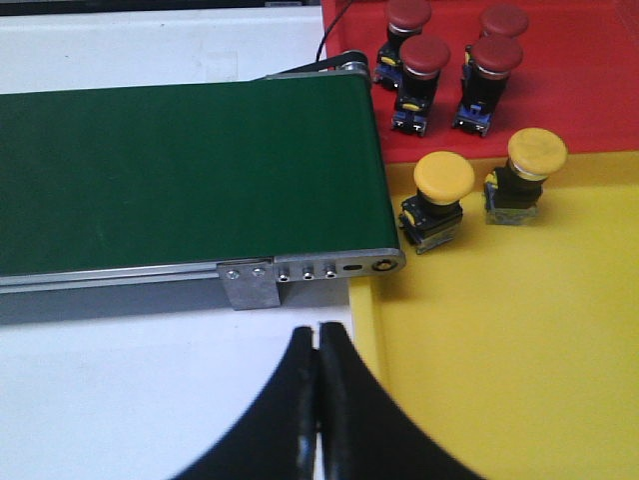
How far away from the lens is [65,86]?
46.4cm

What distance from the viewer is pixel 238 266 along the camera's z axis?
0.957ft

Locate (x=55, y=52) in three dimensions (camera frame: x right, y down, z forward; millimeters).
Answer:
(-256, -173, 488)

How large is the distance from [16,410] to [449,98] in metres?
0.415

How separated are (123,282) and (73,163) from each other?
92mm

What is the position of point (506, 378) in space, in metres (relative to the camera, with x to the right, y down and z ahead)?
(0.123, 0.097, 0.320)

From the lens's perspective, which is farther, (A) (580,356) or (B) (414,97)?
(B) (414,97)

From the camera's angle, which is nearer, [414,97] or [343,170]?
[343,170]

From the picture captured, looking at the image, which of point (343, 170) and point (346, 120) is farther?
point (346, 120)

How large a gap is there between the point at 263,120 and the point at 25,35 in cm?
32.3

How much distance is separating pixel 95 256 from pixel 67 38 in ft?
1.037

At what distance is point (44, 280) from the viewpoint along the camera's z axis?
288 millimetres

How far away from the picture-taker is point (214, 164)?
12.84 inches

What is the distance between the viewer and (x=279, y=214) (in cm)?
30.6

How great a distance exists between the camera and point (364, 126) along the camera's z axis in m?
0.344

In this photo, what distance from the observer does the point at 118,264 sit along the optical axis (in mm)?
289

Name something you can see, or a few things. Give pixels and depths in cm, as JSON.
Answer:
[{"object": "yellow tray", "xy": [500, 340], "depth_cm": 33.3}, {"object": "green belt", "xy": [180, 170], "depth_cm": 32.4}, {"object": "red tray", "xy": [578, 71], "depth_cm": 46.8}]

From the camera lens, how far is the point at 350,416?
0.076 m
